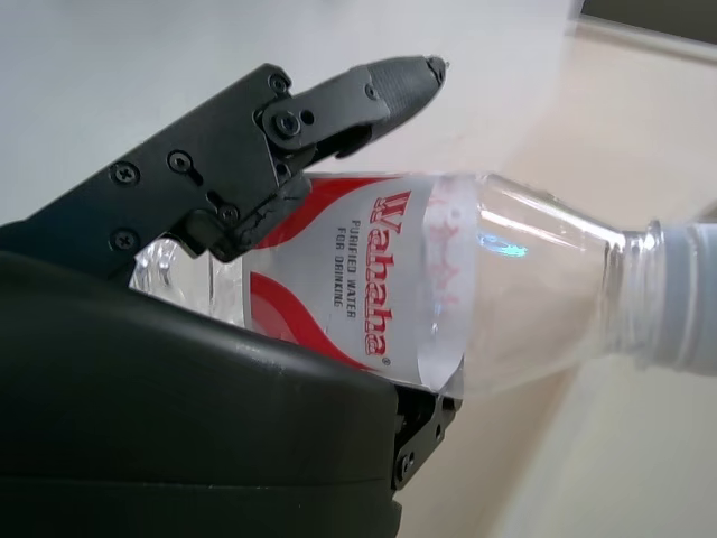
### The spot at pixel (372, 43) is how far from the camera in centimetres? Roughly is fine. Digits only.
32

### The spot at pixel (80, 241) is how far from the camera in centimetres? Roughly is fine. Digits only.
7

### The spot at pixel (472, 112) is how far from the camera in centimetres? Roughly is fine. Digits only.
53

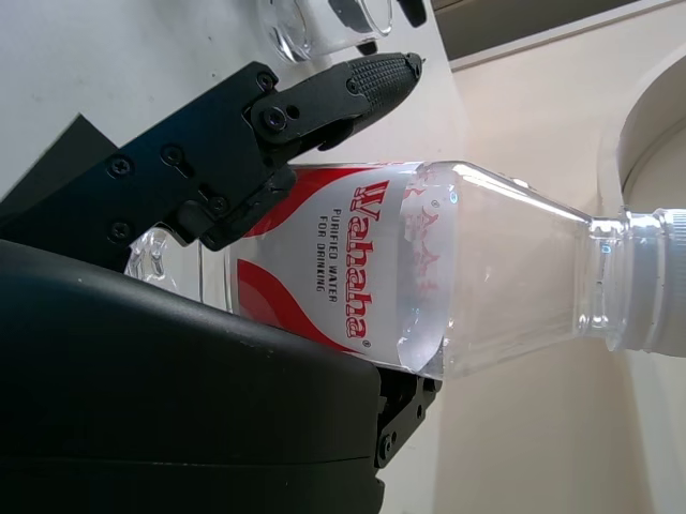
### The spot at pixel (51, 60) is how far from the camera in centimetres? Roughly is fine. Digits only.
19

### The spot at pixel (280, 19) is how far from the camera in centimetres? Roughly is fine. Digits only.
33

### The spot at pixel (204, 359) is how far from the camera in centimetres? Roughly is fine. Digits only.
6

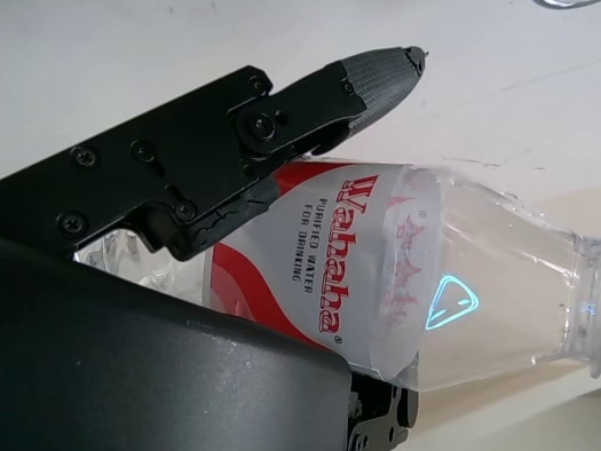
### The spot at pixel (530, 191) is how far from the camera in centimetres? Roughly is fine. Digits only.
61

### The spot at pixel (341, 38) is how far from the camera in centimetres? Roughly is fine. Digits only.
24

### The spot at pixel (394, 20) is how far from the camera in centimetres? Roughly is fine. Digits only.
24

